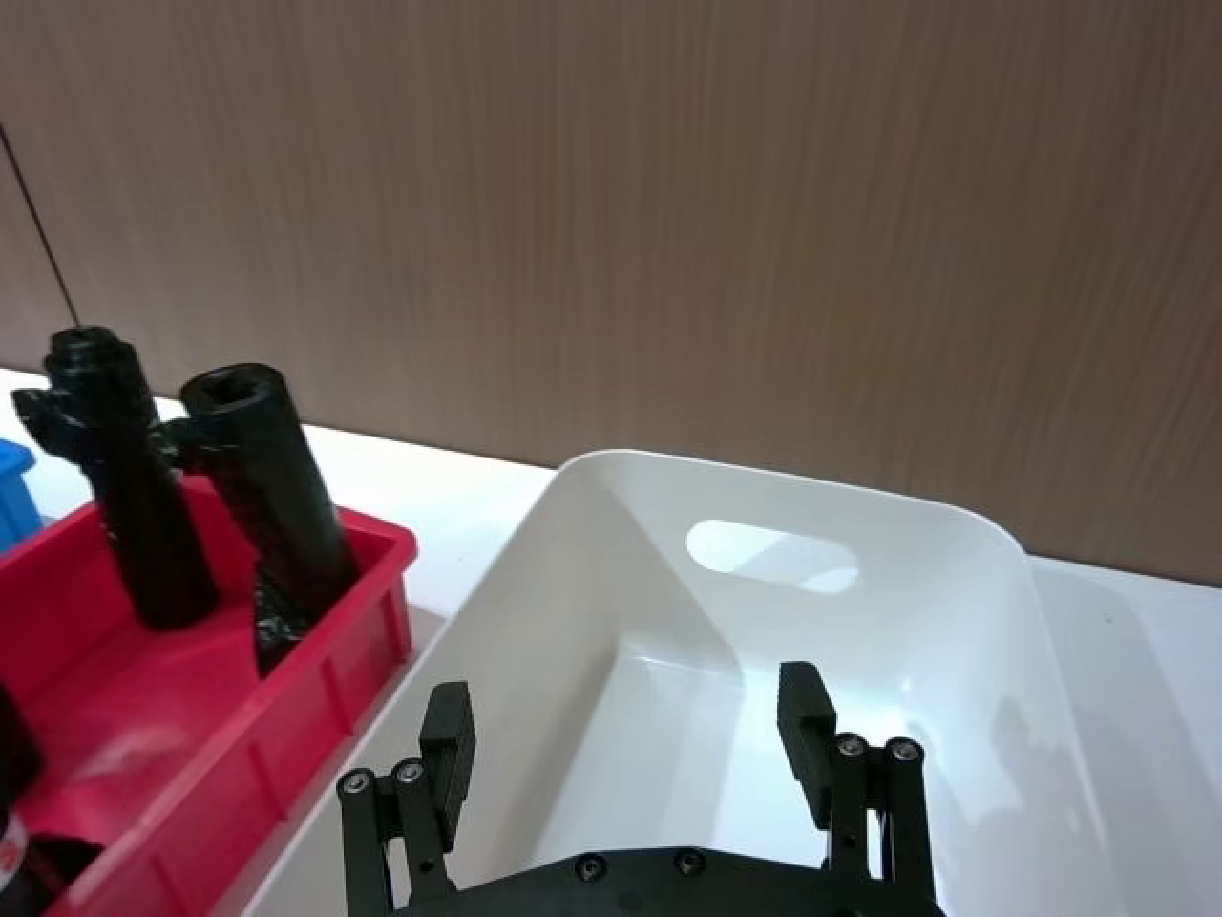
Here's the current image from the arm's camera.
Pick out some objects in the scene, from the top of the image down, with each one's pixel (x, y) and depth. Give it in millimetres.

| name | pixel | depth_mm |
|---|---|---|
| white plastic bin | [621, 656] | 394 |
| red plastic bin | [170, 753] | 338 |

